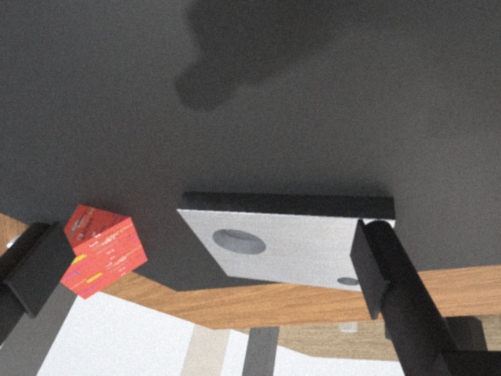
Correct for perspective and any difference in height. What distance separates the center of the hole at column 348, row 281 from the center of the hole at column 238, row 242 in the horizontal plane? 9.7 cm
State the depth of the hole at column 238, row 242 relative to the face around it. 1.2 cm
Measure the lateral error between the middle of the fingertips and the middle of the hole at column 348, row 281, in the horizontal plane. 17.2 cm
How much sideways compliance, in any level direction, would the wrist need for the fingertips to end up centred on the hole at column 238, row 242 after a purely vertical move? 11.3 cm
